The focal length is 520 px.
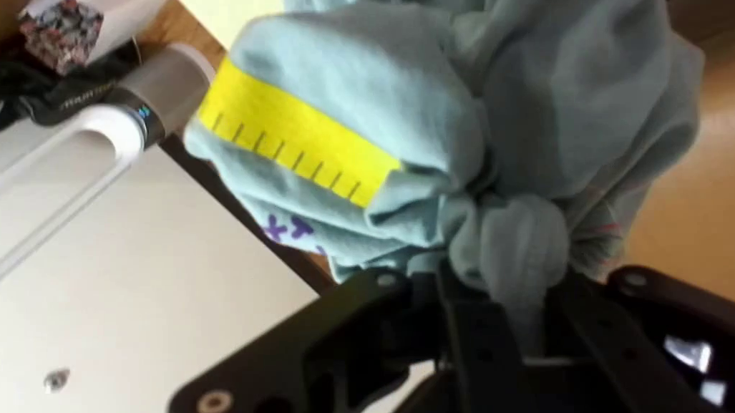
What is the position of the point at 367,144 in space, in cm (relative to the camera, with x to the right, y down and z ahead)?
(0.0, -1.7, 14.1)

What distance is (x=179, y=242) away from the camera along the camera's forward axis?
1.935m

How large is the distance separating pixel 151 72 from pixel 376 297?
160.7cm

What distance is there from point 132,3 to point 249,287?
110.5cm

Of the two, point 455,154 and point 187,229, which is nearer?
point 455,154

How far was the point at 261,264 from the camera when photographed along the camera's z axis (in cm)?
213.8

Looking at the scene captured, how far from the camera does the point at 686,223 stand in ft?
2.458

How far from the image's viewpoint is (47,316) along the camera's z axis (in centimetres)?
162.2

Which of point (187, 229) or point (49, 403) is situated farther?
point (187, 229)

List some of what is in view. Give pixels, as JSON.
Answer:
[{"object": "garment", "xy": [364, 86]}]

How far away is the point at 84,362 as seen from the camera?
5.455 ft

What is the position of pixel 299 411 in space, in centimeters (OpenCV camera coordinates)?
(-1.1, 3.3, 8.6)

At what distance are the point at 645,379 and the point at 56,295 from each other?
1874 mm

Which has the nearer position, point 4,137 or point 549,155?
point 549,155

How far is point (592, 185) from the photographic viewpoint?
13.6 cm

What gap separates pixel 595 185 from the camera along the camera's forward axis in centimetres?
13.6

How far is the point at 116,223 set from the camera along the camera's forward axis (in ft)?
5.927

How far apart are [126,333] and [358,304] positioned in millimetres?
1866
